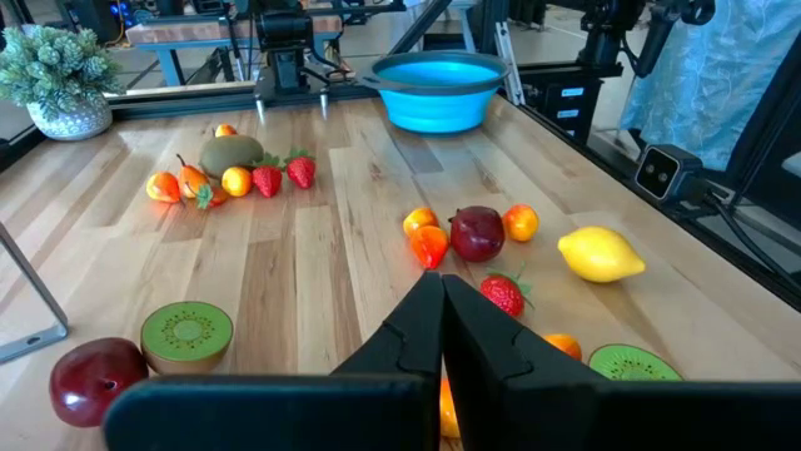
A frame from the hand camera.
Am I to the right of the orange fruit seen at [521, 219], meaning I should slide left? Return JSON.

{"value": false}

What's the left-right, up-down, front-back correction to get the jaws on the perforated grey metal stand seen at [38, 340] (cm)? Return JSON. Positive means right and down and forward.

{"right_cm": -27.6, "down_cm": 12.1, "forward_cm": 14.9}

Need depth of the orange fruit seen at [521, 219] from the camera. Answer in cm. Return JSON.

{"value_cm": 36.6}

